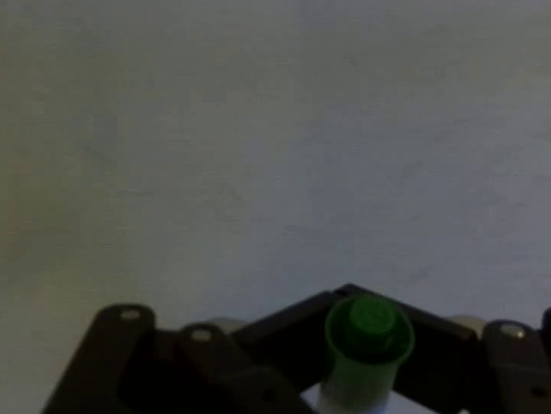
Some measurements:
nearer the camera? pixel (355, 41) or pixel (518, 316) Answer: pixel (355, 41)
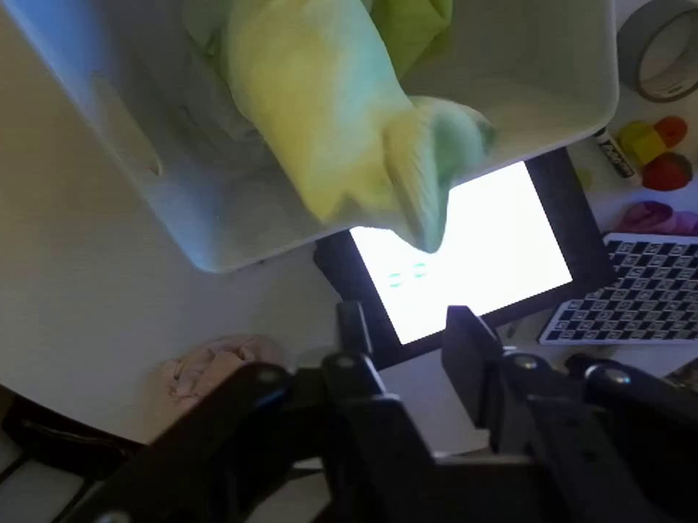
nearer the camera? pixel (198, 104) or the tablet @ (495, 239) Answer: pixel (198, 104)
